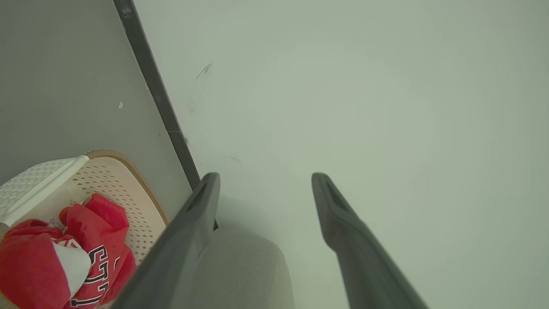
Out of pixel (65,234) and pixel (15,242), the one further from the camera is pixel (65,234).
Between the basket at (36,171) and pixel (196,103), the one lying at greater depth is pixel (196,103).
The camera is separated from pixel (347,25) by 435 mm.
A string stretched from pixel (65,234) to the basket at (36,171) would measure 117 mm.
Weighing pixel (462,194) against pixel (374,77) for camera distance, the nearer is pixel (374,77).
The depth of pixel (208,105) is 590 mm.
